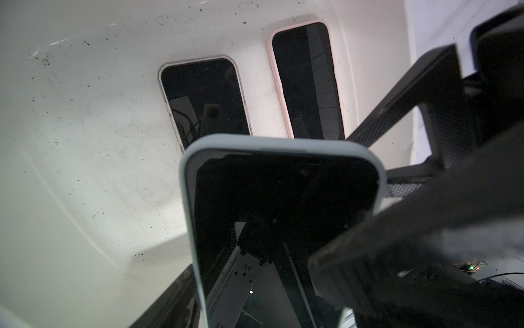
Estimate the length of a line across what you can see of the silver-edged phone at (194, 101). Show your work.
Physical size ≈ 7.4 cm
Endpoints: (168, 108), (241, 91)
Size in pixels = √((241 − 168)² + (108 − 91)²) = 75 px
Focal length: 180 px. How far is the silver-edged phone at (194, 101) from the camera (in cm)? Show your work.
Distance = focal length × physical size ÷ size in pixels = 180 × 7.4 ÷ 75 = 17.8 cm
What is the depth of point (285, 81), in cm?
20.4
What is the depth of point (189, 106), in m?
0.18
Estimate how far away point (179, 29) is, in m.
0.17
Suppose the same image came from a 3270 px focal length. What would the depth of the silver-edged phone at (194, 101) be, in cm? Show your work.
Distance = focal length × physical size ÷ size in pixels = 3270 × 7.4 ÷ 75 = 322.6 cm
